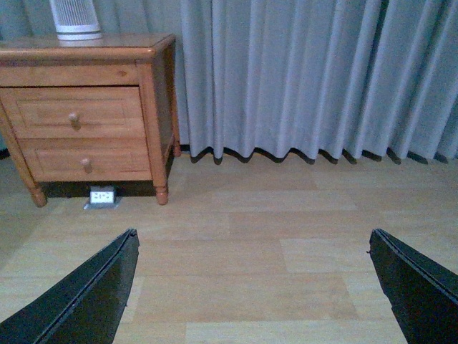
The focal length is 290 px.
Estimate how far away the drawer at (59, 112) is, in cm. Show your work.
Actual size ≈ 37.3 cm
Edge pixels: (7, 113), (141, 112)
Apparent size = √((141 - 7)² + (113 - 112)²) = 134 px
Distance from the camera = focal length · actual size / apparent size = 290 · 37.3 / 134 = 80.7 cm
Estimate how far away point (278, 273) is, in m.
0.758
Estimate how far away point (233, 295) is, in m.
0.698
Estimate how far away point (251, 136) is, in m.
1.150
